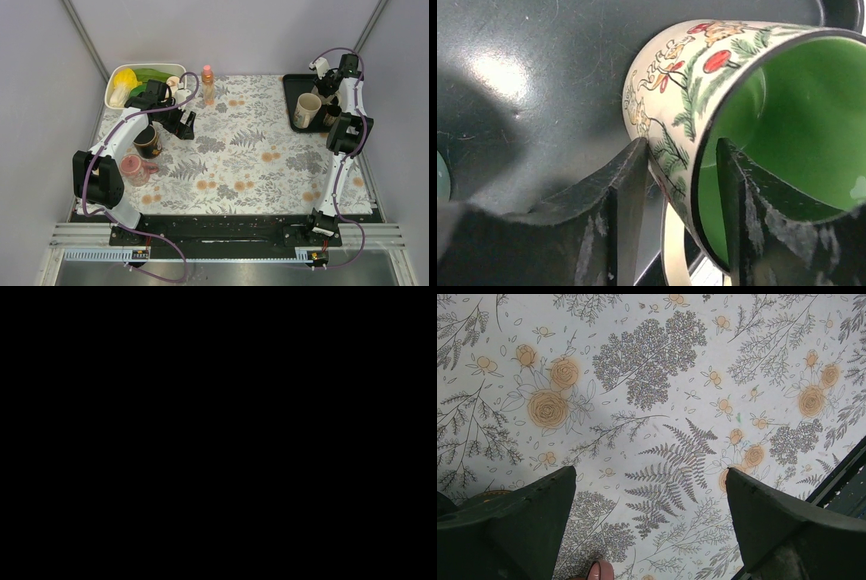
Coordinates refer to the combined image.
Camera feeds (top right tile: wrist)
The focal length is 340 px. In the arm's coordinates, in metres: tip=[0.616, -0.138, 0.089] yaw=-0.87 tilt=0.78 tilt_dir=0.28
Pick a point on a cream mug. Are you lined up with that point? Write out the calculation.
Cream mug: at (717, 68)
Where the gripper would land if it went straight down: (642, 115)
Error right in the picture ≈ 0.001 m
Error up in the picture ≈ 0.036 m
Picture right, in the arm's axes = (cos(yaw), sin(yaw)) = (cos(-0.87), sin(-0.87)) = (0.645, -0.764)
Picture up, in the arm's axes = (-sin(yaw), cos(yaw)) = (0.764, 0.645)
Move = error right × picture right + error up × picture up = 0.001 × (0.645, -0.764) + 0.036 × (0.764, 0.645) = (0.028, 0.022) m
Target = tip + move = (0.616, -0.138) + (0.028, 0.022) = (0.644, -0.116) m
Length of the move = √(0.028² + 0.022²) = 0.036 m
Lined up (within 0.02 m)? 0.036 ≥ 0.02, so no
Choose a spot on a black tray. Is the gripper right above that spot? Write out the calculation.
Black tray: at (507, 6)
Where the gripper would land if it went straight down: (642, 115)
Error right in the picture ≈ -0.072 m
Error up in the picture ≈ 0.066 m
Picture right, in the arm's axes = (cos(yaw), sin(yaw)) = (cos(-0.87), sin(-0.87)) = (0.645, -0.764)
Picture up, in the arm's axes = (-sin(yaw), cos(yaw)) = (0.764, 0.645)
Move = error right × picture right + error up × picture up = -0.072 × (0.645, -0.764) + 0.066 × (0.764, 0.645) = (0.004, 0.098) m
Target = tip + move = (0.616, -0.138) + (0.004, 0.098) = (0.620, -0.040) m
Length of the move = √(0.004² + 0.098²) = 0.098 m
Lined up (within 0.02 m)? 0.098 ≥ 0.02, so no
